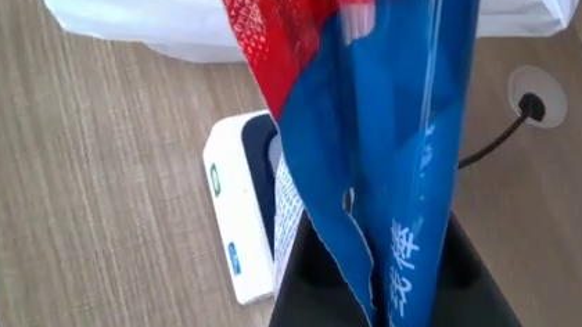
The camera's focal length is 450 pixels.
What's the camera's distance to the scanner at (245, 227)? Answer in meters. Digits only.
0.249

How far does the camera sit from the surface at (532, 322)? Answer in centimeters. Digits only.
27.4

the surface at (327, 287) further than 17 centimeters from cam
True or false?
false

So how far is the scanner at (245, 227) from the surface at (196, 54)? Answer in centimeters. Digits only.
12.5

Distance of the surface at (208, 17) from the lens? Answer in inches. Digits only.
10.0

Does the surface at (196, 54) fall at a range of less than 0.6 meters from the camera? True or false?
true

